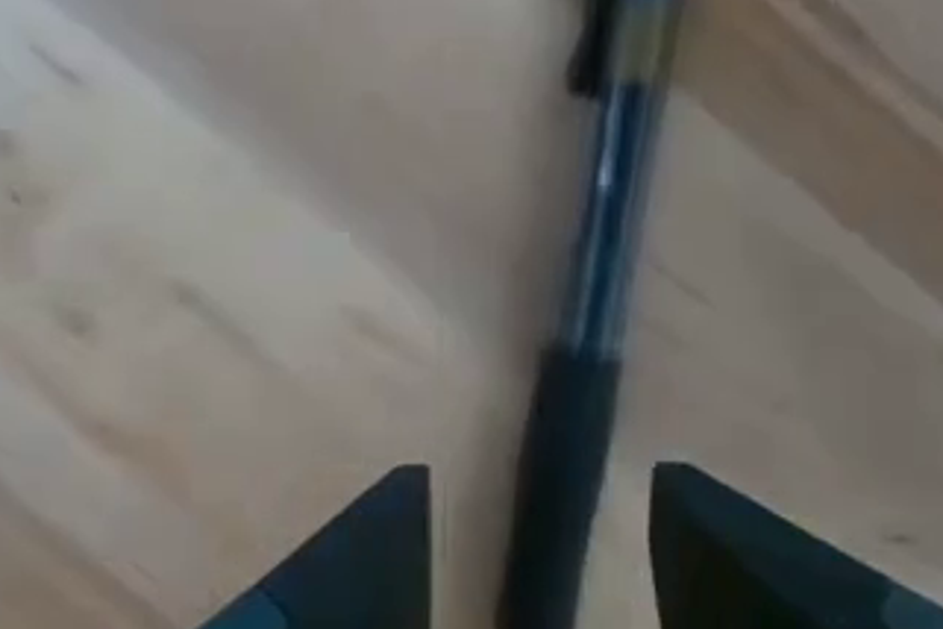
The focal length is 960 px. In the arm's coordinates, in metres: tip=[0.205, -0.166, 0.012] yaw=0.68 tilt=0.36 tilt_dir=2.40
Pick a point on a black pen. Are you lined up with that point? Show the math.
Black pen: at (630, 13)
Going straight down, the gripper lands at: (545, 476)
Gap right in the picture: about 0.010 m
Gap up in the picture: about 0.062 m
Picture right, in the arm's axes = (cos(yaw), sin(yaw)) = (cos(0.68), sin(0.68)) = (0.778, 0.629)
Picture up, in the arm's axes = (-sin(yaw), cos(yaw)) = (-0.629, 0.778)
Move = gap right * picture right + gap up * picture up = 0.010 * (0.778, 0.629) + 0.062 * (-0.629, 0.778) = (-0.031, 0.055) m
Goal = tip + move = (0.205, -0.166) + (-0.031, 0.055) = (0.174, -0.111) m
Distance to move = sqrt((-0.031)^2 + 0.055^2) = 0.063 m
Lined up (within 0.02 m)? 0.063 >= 0.02, so no
